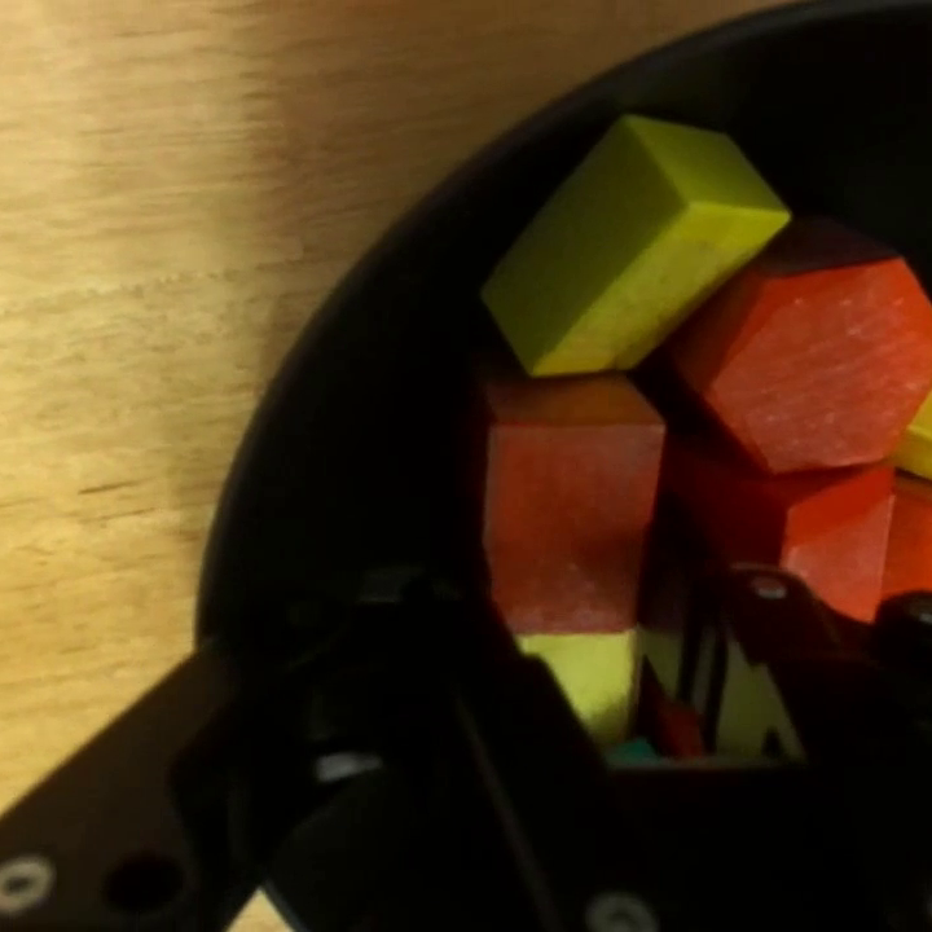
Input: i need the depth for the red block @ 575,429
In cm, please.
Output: ~14.3 centimetres.
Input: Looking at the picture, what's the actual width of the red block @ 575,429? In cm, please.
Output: ~2.7 centimetres.
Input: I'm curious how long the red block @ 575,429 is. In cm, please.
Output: ~4.1 centimetres.
